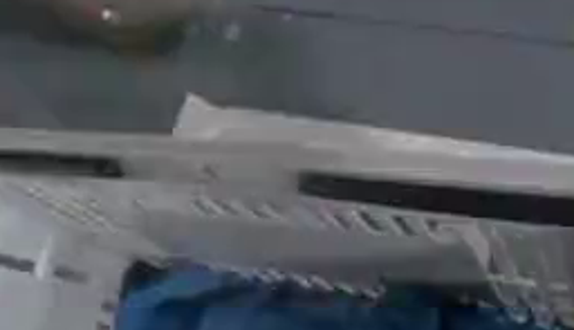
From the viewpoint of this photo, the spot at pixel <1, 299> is 0.466 m away.
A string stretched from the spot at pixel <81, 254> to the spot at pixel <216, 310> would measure 0.100 m.
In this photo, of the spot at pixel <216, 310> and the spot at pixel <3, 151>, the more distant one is the spot at pixel <216, 310>.
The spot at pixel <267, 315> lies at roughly 0.504 m from the camera.
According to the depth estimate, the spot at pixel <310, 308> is 0.498 m from the camera.
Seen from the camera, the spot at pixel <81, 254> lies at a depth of 0.516 m.
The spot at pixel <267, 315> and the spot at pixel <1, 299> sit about 0.170 m from each other.
